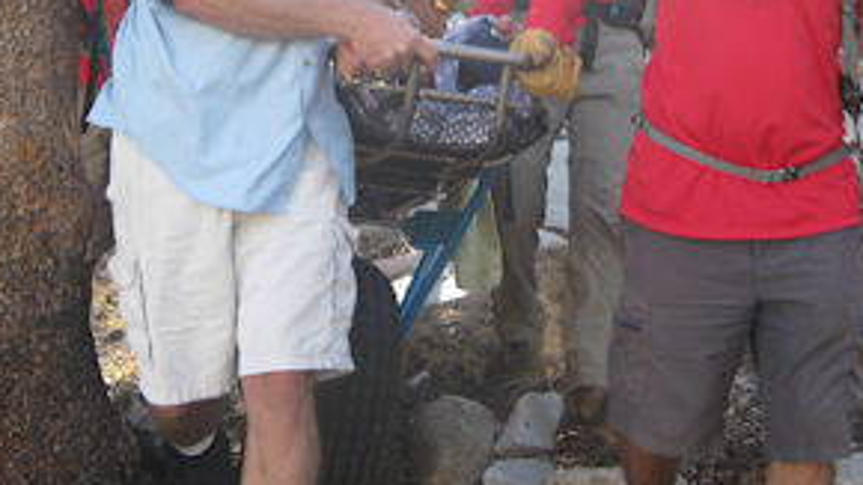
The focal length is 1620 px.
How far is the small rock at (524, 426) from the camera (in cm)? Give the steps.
Edge pixels: (495, 452), (561, 396)
Real size ≈ 27.3 cm
Apparent size = √((561 − 495)² + (452 − 396)²) = 87 px
Distance from the camera = focal length × real size / apparent size = 1620 × 27.3 / 87 = 508.3 cm
